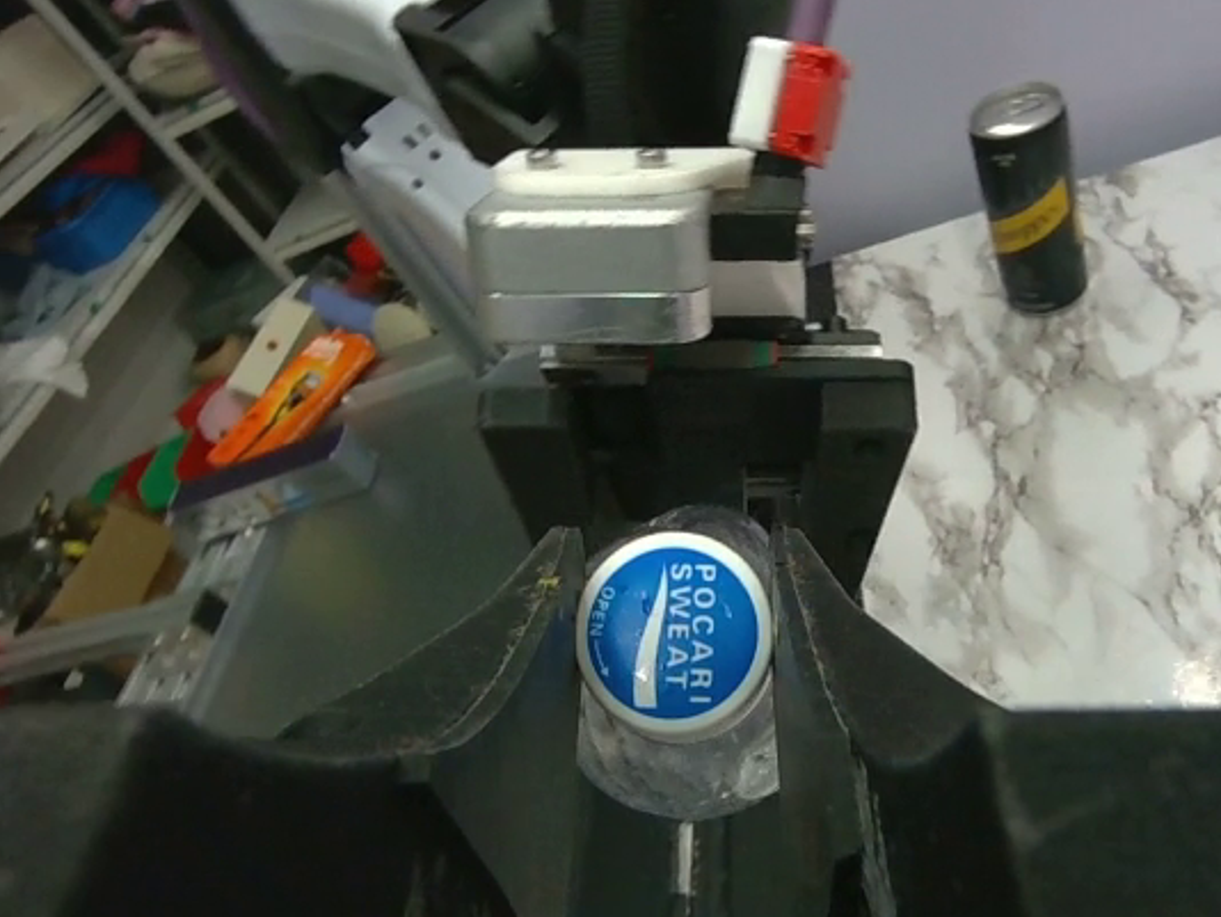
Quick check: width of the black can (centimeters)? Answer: 5.1 cm
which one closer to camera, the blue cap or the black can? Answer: the blue cap
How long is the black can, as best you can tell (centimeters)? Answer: 14.9 cm
